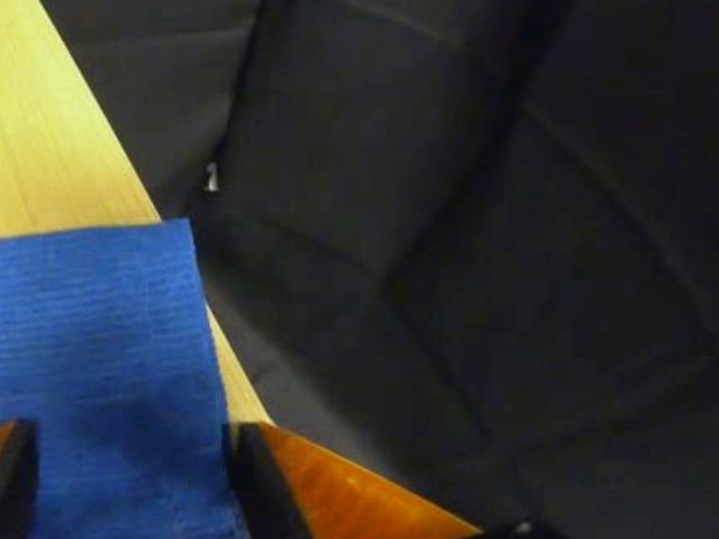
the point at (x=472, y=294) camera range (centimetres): 61.6
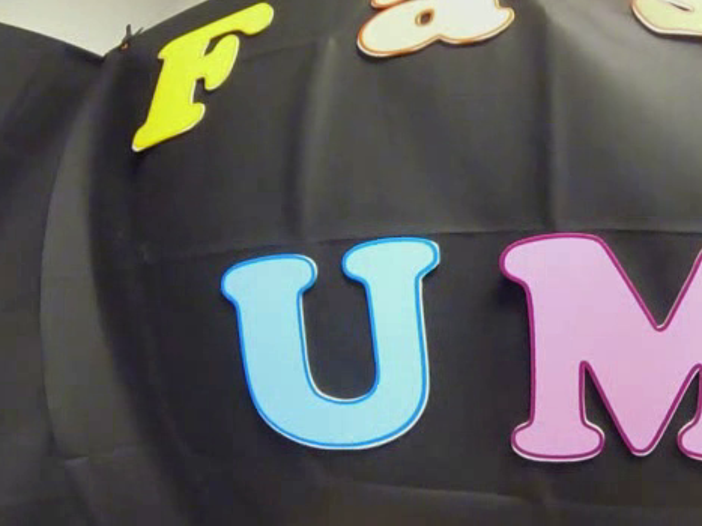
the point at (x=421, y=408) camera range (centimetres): 58.7
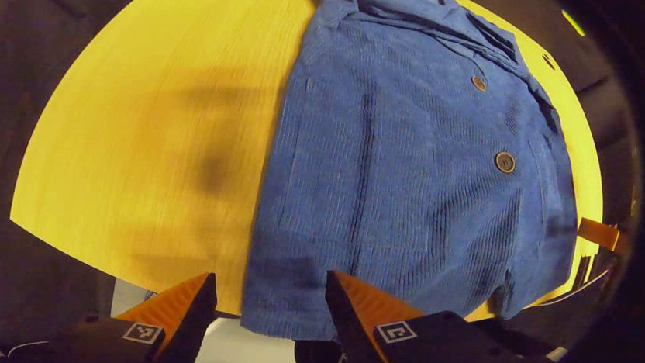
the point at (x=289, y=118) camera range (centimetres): 19.9
